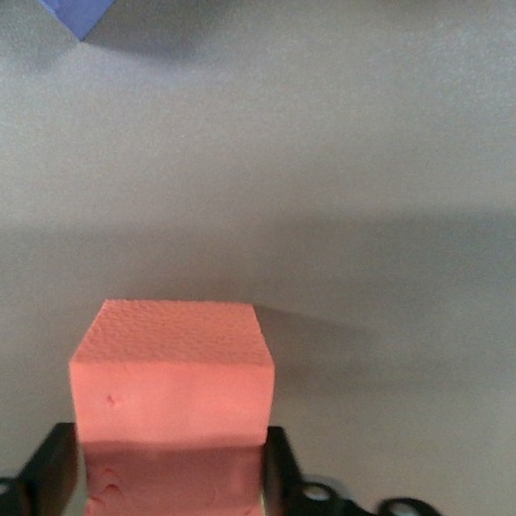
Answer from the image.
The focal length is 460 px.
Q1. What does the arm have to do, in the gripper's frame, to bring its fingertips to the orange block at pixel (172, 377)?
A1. 0.1 inches to the right, then 1.6 inches up, then 1.4 inches back

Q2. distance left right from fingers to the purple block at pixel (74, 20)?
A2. 1.2 inches to the left

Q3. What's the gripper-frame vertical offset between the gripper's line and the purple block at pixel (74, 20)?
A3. 5.9 inches up

